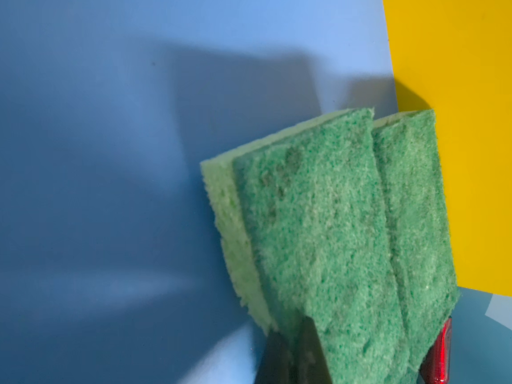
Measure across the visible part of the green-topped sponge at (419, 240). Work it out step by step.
True size ≈ 11.7 cm
Edge pixels: (402, 113), (433, 343)
Size in the image = √((433 − 402)² + (343 − 113)²) = 232 px
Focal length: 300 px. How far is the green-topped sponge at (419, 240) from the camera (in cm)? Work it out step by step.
Depth = focal length × true size ÷ size in the image = 300 × 11.7 ÷ 232 = 15.1 cm
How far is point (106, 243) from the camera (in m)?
0.073
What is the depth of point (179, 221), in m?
0.086
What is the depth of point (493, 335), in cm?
59.9
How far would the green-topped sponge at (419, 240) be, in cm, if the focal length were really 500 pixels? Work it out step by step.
Depth = focal length × true size ÷ size in the image = 500 × 11.7 ÷ 232 = 25.2 cm
